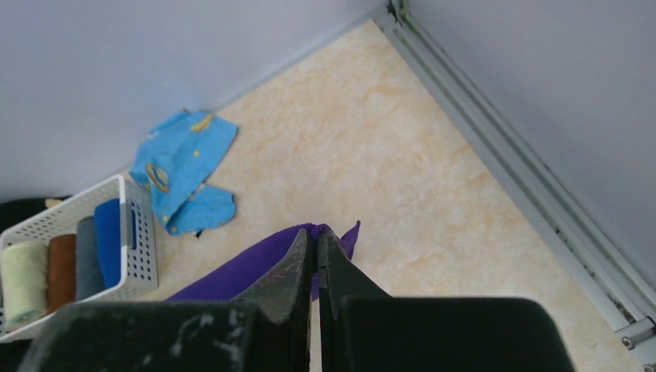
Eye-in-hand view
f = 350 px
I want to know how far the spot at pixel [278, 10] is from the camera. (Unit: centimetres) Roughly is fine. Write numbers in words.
sixty-one centimetres
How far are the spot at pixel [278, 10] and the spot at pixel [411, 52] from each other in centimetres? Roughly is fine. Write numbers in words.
twenty-five centimetres
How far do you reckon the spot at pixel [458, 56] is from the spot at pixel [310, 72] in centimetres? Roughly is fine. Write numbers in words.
twenty-seven centimetres
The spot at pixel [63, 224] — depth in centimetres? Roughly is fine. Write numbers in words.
sixty-seven centimetres
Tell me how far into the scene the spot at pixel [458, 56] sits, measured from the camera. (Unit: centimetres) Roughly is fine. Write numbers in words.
fifty-seven centimetres
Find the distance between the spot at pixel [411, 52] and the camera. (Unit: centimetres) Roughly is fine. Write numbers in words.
sixty-two centimetres
